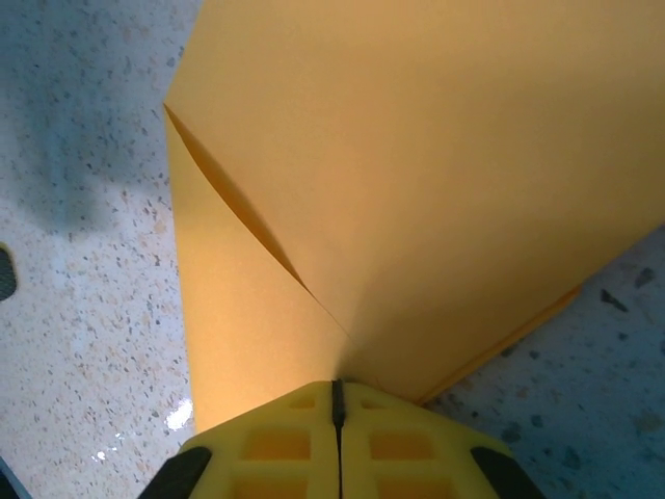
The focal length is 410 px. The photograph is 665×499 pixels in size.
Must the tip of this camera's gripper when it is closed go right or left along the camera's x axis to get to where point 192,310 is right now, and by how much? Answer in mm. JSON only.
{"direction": "left", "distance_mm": 43}

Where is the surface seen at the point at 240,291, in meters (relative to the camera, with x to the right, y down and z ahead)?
(-0.024, 0.010, 0.105)

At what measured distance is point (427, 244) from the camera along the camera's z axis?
7.5 centimetres

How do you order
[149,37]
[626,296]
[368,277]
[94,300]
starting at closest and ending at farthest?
[626,296] → [368,277] → [149,37] → [94,300]

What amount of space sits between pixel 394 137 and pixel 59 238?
0.512 feet

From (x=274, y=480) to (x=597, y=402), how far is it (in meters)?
0.052

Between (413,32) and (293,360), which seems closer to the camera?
(413,32)

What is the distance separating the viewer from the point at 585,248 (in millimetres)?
62

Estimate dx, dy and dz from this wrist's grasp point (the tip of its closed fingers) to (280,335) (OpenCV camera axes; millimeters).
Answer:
(-15, -15, 7)

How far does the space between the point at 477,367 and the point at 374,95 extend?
0.054 m

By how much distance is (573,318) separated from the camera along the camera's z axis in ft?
0.214

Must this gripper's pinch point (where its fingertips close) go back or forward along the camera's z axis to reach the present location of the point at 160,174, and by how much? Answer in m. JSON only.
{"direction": "forward", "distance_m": 0.027}

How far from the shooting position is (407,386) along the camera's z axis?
0.273 ft

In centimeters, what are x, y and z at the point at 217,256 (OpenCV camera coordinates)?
(-3.1, 0.1, 10.8)

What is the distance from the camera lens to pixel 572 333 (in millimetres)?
66

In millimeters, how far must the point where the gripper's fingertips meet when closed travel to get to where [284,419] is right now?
23

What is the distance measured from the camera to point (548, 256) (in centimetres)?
6.4

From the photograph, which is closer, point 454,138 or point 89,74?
point 454,138

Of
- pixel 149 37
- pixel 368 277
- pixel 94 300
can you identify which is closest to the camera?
pixel 368 277

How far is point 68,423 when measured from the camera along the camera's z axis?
0.198 meters

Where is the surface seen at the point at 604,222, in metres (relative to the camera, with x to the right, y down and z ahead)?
(0.040, -0.005, 0.060)

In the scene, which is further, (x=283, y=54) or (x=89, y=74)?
(x=89, y=74)

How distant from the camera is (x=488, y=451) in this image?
0.062 metres

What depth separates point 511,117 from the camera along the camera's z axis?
63 mm

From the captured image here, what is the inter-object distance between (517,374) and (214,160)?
0.083 metres

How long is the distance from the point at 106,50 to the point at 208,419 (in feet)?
0.391
